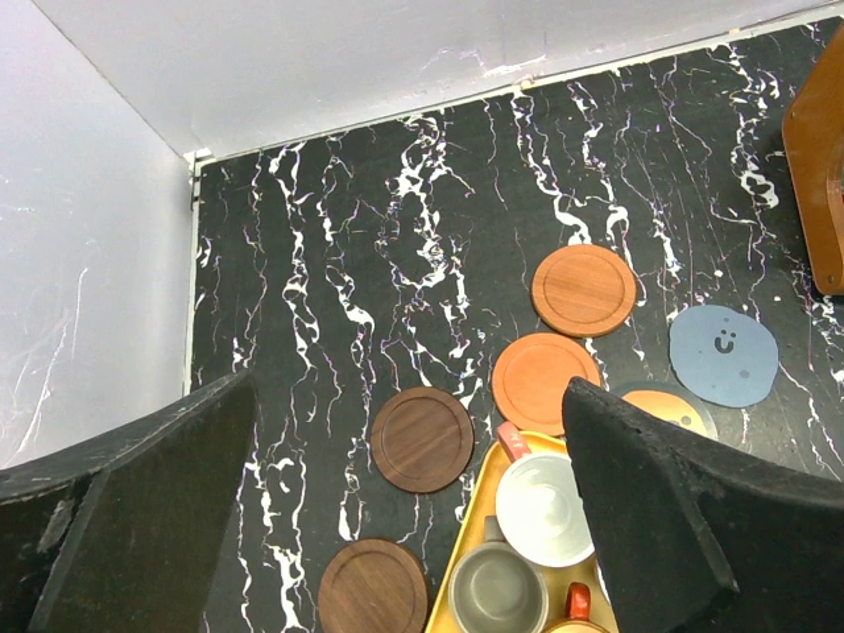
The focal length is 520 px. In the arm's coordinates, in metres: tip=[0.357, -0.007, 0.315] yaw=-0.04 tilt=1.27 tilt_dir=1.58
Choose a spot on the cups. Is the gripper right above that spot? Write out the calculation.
Cups: at (543, 508)
Spot straight below the gripper: (472, 483)
Error right in the picture ≈ 0.050 m
Error up in the picture ≈ -0.024 m
Picture right, in the arm's axes = (cos(yaw), sin(yaw)) = (cos(-0.04), sin(-0.04)) = (0.999, -0.040)
Picture up, in the arm's axes = (-sin(yaw), cos(yaw)) = (0.040, 0.999)
Move = error right × picture right + error up × picture up = 0.050 × (0.999, -0.040) + (-0.024) × (0.040, 0.999) = (0.049, -0.026) m
New position = tip + move = (0.357, -0.007) + (0.049, -0.026) = (0.406, -0.033) m
Length of the move = √(0.049² + (-0.026)²) = 0.055 m
Lined up (within 0.02 m)? 0.055 ≥ 0.02, so no
